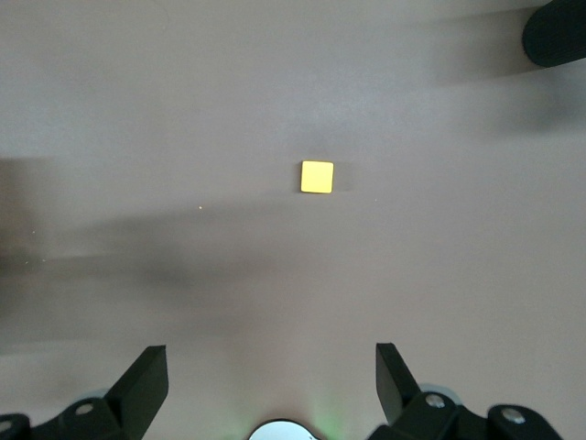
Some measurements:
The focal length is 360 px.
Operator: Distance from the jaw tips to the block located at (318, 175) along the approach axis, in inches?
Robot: Approx. 16.6 in.
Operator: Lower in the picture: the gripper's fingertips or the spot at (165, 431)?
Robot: The spot at (165, 431) is lower in the picture.
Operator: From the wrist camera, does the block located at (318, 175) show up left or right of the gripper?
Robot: Pretty sure it's right.
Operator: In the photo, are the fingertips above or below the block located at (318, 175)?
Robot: In the photo, the fingertips are below the block located at (318, 175).
